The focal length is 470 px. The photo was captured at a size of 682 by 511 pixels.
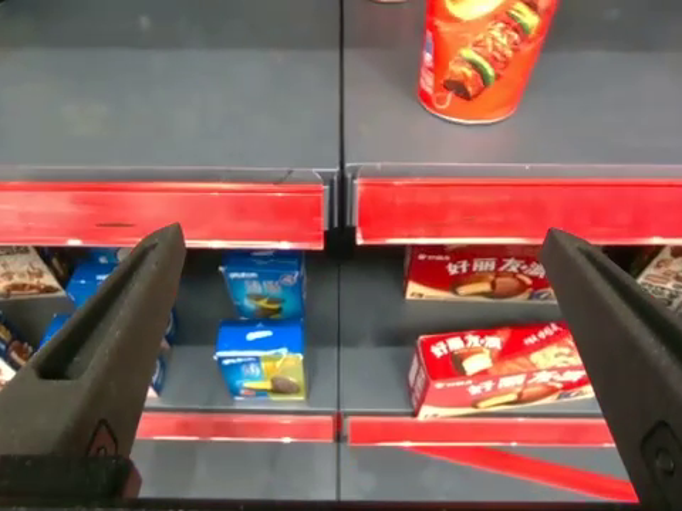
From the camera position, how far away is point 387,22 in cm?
38.2

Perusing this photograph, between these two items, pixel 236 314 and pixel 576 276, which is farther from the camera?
pixel 236 314

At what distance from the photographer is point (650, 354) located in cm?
8.3

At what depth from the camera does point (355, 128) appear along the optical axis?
0.296 m

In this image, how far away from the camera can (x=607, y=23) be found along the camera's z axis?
37.8 cm

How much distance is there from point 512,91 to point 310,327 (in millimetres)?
480

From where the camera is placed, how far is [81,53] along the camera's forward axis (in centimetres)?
36.3

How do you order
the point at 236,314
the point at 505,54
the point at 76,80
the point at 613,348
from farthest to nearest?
the point at 236,314, the point at 76,80, the point at 505,54, the point at 613,348

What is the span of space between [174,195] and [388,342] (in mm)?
466

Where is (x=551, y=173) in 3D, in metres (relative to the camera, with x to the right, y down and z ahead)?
(0.123, -0.048, 0.271)

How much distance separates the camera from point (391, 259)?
2.505ft

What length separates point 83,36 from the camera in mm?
379

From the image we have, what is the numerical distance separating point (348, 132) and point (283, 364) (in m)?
0.321

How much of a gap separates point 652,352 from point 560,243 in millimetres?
39

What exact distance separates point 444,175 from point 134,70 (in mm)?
246

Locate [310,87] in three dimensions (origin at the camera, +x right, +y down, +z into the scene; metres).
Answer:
(-0.022, -0.119, 0.326)

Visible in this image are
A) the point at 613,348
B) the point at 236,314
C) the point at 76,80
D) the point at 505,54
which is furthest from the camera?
the point at 236,314

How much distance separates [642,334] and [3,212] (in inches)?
12.90

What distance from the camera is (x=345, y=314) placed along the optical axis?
0.703 m

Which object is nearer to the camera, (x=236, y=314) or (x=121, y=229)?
(x=121, y=229)

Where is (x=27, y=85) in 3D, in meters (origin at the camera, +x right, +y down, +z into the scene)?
(-0.230, -0.125, 0.334)

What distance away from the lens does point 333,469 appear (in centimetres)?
62.7

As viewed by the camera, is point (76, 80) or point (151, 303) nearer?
point (151, 303)
